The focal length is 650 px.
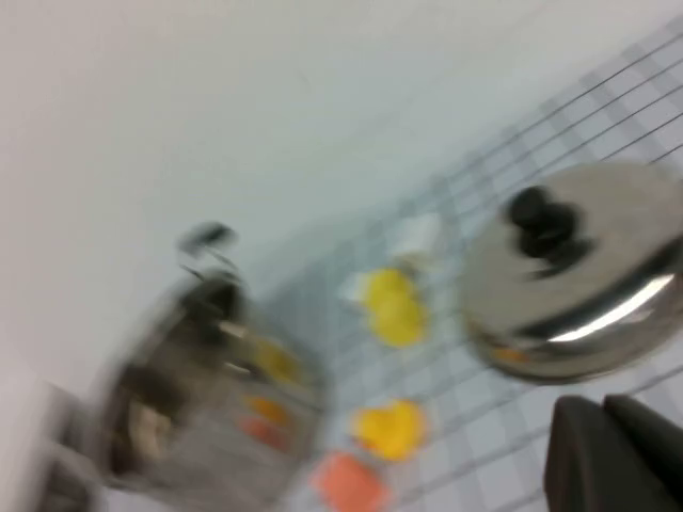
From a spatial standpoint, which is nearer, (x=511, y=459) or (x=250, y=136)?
(x=511, y=459)

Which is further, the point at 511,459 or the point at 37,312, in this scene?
the point at 37,312

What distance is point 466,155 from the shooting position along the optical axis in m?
0.769

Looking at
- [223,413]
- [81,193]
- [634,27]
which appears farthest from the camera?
[81,193]

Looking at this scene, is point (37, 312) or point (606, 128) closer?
point (606, 128)

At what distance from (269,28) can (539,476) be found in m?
0.512

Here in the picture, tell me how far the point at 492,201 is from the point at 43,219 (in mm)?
565

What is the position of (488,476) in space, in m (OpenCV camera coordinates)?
(0.103, 0.143, 0.451)

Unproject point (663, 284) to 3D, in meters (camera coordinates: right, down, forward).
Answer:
(0.211, 0.009, 0.425)

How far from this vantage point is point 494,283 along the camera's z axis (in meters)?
0.528

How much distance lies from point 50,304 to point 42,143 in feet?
0.857

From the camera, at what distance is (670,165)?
0.533 metres

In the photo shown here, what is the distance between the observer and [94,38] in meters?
0.696

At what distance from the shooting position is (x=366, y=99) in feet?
2.412

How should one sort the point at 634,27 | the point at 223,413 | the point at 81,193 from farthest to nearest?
1. the point at 81,193
2. the point at 634,27
3. the point at 223,413

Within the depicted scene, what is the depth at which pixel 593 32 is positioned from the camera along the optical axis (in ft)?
2.257

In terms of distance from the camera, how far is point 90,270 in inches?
35.11

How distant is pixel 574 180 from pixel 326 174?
32.9 cm

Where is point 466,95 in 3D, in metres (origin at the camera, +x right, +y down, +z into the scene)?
(0.143, -0.197, 0.732)

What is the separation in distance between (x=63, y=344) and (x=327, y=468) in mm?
601

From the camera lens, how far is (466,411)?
50.3 centimetres

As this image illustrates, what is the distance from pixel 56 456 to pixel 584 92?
916mm

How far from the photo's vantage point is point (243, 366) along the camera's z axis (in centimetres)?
56.4
